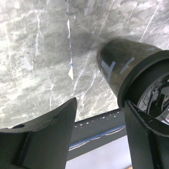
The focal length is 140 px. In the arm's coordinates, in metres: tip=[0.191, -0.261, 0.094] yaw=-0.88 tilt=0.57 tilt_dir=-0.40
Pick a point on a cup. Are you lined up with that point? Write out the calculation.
Cup: at (123, 67)
Spot straight below the gripper: (74, 68)
Error right in the picture ≈ 0.033 m
Error up in the picture ≈ 0.030 m
Picture right, in the arm's axes = (cos(yaw), sin(yaw)) = (cos(-0.88), sin(-0.88)) = (0.637, -0.771)
Picture up, in the arm's axes = (-sin(yaw), cos(yaw)) = (0.771, 0.637)
Move = error right × picture right + error up × picture up = 0.033 × (0.637, -0.771) + 0.030 × (0.771, 0.637) = (0.044, -0.006) m
Goal = tip + move = (0.191, -0.261) + (0.044, -0.006) = (0.235, -0.267) m
Length of the move = √(0.044² + (-0.006)²) = 0.044 m
Lined up (within 0.02 m)? 0.044 ≥ 0.02, so no
